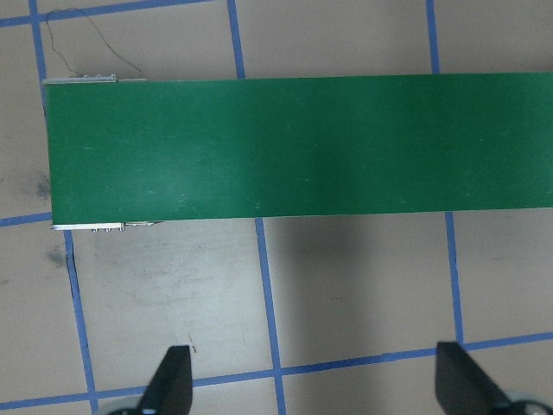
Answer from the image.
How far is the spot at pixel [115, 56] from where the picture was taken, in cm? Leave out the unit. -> 49.5
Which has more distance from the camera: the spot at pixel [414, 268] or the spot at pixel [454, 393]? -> spot at pixel [414, 268]
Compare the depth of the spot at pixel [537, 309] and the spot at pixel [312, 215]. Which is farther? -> spot at pixel [537, 309]
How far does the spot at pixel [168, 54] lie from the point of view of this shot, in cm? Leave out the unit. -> 49.6
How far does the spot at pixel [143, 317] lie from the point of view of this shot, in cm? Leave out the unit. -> 51.5
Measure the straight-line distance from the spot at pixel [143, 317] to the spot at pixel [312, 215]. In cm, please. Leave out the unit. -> 26.1
